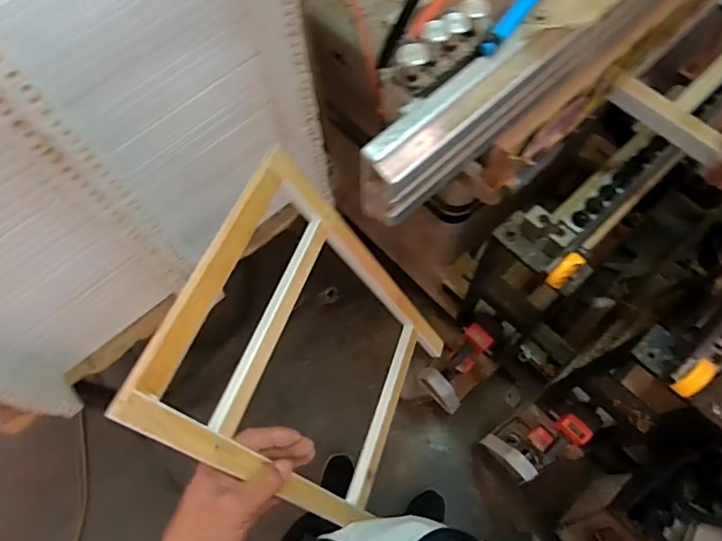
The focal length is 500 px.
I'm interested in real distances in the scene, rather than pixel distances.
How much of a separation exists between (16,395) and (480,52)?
738 millimetres

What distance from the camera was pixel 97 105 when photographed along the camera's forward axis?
530mm

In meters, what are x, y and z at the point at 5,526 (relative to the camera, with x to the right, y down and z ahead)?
(-1.226, 0.885, 1.750)

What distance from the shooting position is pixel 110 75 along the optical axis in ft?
1.702

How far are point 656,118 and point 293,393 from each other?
1278mm

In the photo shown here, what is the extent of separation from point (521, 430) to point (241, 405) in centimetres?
86.5

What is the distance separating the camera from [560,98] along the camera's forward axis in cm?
50.6

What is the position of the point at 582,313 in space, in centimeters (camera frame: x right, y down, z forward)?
(69.2, 13.2, 154.4)

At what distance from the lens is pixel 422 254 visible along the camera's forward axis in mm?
1400

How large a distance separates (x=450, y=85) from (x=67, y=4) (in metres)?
0.340

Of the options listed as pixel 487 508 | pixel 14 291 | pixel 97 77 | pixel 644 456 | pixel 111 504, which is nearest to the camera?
pixel 97 77

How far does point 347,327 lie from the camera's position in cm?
165.2

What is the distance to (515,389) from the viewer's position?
4.905 feet

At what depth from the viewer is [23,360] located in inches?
27.58

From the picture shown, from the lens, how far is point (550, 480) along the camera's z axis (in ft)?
4.411

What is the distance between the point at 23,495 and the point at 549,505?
5.773ft

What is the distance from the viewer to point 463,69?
364 millimetres

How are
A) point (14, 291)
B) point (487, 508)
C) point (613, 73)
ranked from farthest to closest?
point (487, 508)
point (14, 291)
point (613, 73)

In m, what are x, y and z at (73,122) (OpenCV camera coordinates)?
(-0.293, -0.151, 0.512)

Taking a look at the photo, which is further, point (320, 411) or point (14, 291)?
point (320, 411)

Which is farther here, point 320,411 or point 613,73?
point 320,411

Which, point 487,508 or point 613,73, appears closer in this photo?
point 613,73

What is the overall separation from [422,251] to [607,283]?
0.627 m
